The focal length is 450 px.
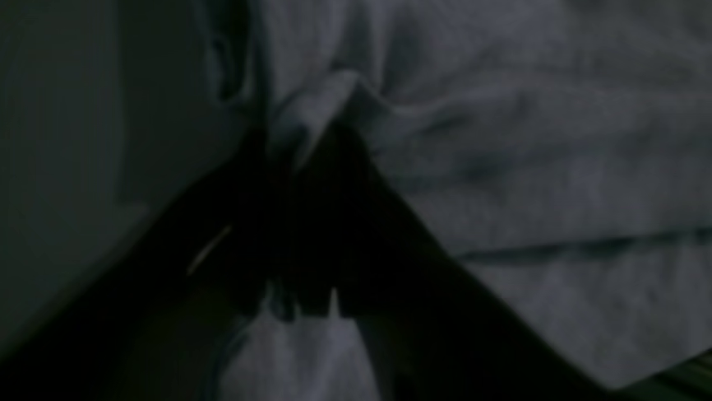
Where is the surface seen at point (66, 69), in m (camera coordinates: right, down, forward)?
(-0.064, -0.029, 0.090)

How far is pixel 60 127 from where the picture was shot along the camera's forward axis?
9.1cm

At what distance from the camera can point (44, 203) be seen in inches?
3.63

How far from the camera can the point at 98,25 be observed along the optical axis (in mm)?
93

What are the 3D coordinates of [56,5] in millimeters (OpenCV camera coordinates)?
(-65, -42, 87)

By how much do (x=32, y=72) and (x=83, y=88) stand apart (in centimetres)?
1.0

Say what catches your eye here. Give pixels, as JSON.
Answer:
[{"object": "T-shirt", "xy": [547, 124]}]

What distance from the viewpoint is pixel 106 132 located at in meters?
0.097

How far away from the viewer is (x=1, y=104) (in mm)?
84

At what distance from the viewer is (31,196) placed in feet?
0.297

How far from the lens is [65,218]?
0.095 m

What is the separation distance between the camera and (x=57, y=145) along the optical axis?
92mm
